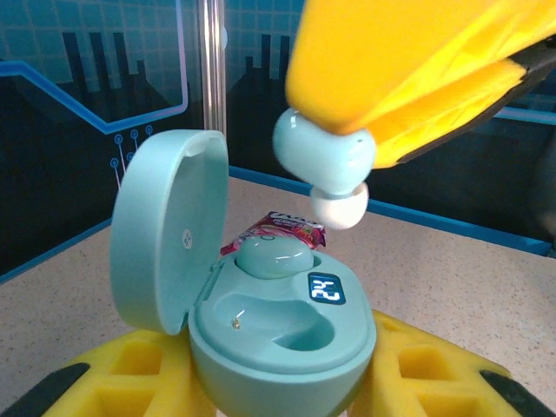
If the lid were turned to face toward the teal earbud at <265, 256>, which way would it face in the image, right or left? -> right
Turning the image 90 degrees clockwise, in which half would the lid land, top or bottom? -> top
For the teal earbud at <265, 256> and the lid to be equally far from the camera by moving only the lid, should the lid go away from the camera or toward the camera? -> away from the camera
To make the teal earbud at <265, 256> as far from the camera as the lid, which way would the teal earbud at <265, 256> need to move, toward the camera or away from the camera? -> toward the camera
